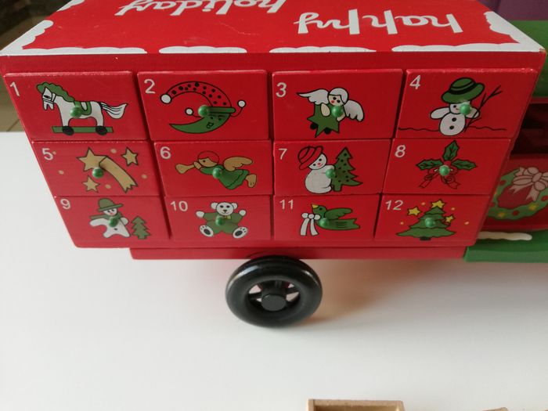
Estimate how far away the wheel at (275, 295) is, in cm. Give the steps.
Edge pixels: (225, 291), (322, 291)
Physical size ~ 6.3 cm
Apparent size = 322 - 225 = 97 px
Focal length ~ 410 px
Distance from the camera = focal length * physical size / apparent size = 410 * 6.3 / 97 = 26.6 cm
